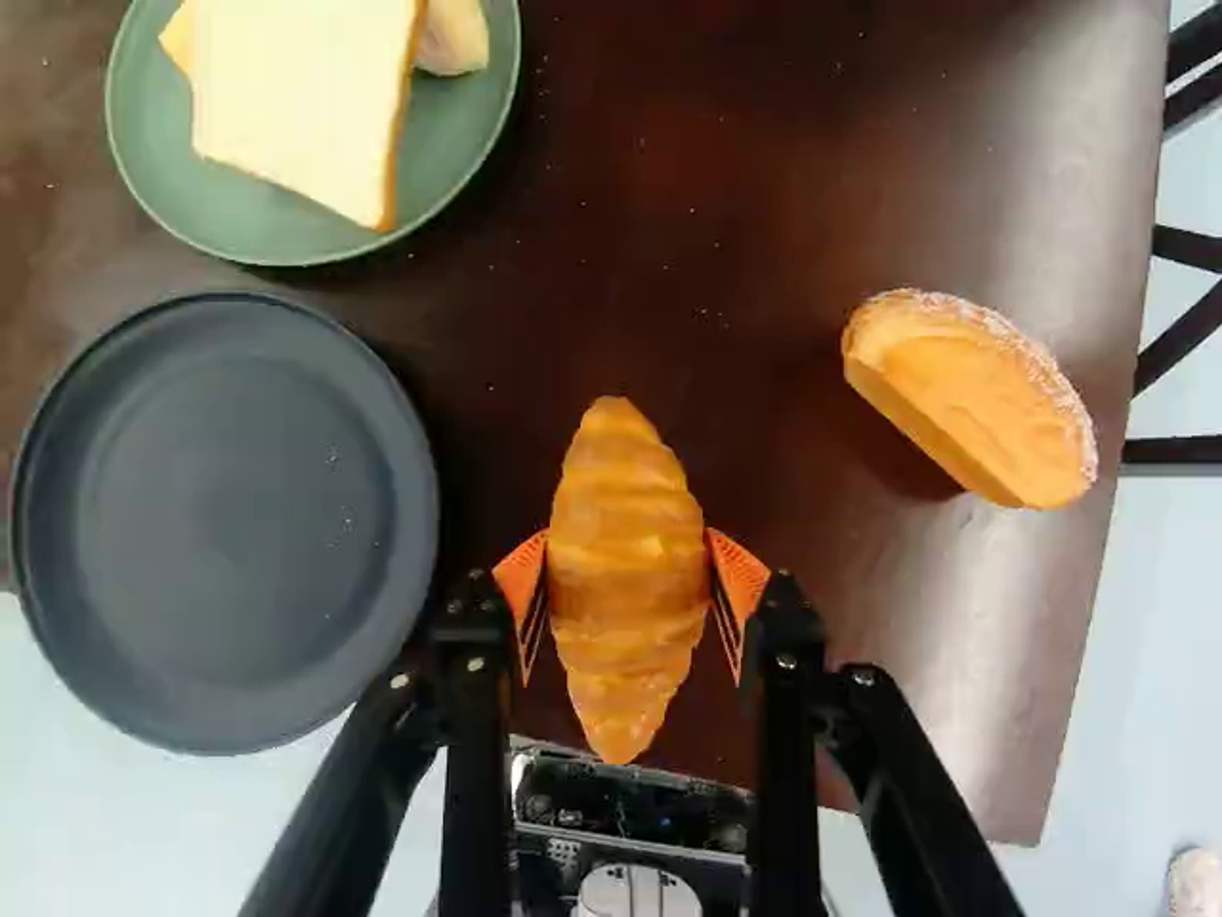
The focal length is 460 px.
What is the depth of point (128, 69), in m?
0.259
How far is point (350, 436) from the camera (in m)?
0.261
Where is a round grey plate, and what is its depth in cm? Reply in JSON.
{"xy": [222, 533], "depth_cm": 26.4}
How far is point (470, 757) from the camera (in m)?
0.101
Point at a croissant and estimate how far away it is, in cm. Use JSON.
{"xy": [625, 535], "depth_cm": 16.1}
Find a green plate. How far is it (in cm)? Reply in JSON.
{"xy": [222, 211], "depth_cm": 26.2}
